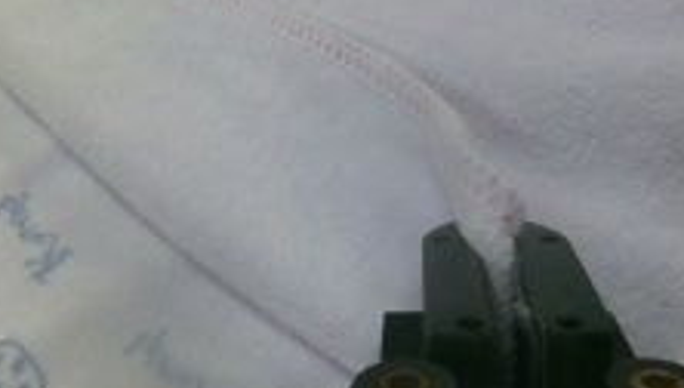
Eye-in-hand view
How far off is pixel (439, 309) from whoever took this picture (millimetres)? ~80 mm
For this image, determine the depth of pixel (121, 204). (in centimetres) ~17.1 cm
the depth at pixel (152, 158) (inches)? ~6.7 in
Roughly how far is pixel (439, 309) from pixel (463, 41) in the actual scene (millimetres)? ~94 mm
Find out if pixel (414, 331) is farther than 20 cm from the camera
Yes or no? no
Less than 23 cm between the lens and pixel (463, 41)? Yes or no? yes
